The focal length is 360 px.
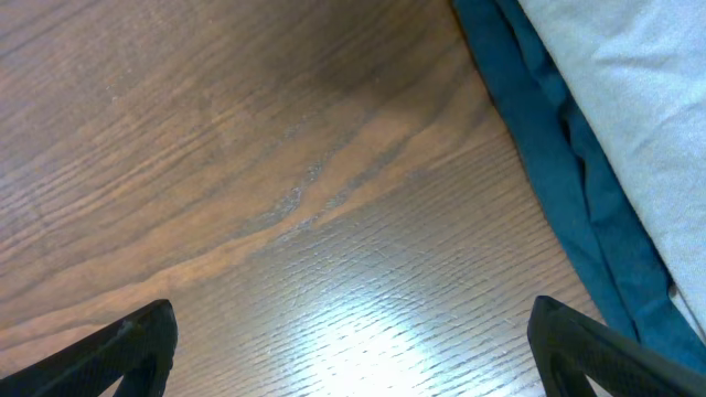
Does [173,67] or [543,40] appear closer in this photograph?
[543,40]

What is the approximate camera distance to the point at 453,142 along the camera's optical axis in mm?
206

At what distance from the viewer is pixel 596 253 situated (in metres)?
0.194

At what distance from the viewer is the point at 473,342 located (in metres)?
0.211

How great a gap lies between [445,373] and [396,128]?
0.490ft

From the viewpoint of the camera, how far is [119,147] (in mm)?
235

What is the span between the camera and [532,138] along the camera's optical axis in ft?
0.645

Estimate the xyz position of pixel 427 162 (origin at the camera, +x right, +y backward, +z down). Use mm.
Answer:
(45, -209, -20)

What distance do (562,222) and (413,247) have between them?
0.083 metres

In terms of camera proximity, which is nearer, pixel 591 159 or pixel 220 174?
pixel 591 159

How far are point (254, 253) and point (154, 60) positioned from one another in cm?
13.9

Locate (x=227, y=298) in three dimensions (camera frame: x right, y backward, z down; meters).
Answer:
(-0.079, -0.232, 0.066)

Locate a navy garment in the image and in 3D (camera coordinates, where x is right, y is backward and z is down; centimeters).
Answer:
(531, 165), at (10.1, -19.8, -1.7)

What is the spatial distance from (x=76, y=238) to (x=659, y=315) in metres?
0.360

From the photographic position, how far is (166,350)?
0.094m

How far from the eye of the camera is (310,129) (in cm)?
21.7

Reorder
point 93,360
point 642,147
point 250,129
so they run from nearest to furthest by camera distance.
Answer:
point 93,360
point 642,147
point 250,129

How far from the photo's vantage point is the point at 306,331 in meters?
0.225
